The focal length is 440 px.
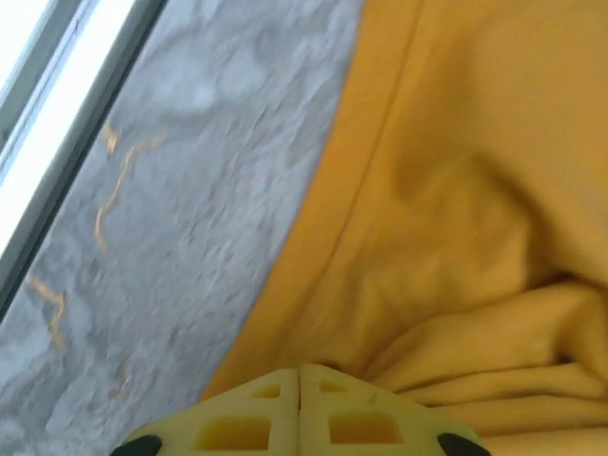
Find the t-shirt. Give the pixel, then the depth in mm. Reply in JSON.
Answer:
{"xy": [495, 210], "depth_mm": 133}

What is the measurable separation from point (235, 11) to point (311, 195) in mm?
59

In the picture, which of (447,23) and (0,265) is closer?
(0,265)

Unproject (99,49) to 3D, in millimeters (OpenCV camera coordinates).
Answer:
(-55, -48, 115)

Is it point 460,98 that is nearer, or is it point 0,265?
point 0,265

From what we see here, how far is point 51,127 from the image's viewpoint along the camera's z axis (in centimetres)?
11.3

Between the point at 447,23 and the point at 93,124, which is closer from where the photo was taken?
the point at 93,124

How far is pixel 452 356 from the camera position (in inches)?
5.00

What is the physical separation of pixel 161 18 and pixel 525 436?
0.16 meters

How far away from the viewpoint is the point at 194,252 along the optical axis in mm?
127

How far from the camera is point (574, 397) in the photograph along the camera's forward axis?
0.14 meters

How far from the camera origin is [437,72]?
139 mm

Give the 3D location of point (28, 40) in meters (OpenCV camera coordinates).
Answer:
(-0.071, -0.049, 0.110)

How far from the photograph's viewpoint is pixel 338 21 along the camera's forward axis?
135 millimetres

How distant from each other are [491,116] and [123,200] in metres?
0.11

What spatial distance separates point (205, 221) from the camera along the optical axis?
0.13 metres

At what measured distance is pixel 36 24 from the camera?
0.363 feet

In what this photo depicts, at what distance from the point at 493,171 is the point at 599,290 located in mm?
46
